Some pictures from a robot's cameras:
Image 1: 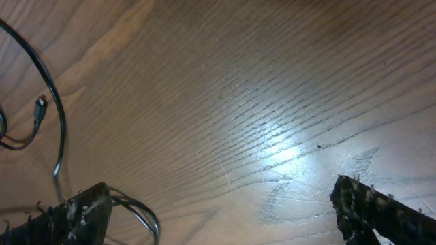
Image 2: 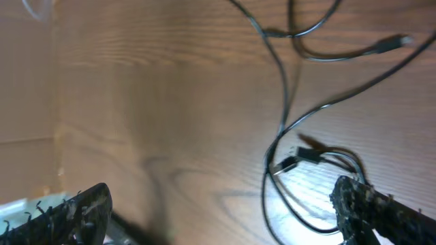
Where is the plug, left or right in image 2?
right
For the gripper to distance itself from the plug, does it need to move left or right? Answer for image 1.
right
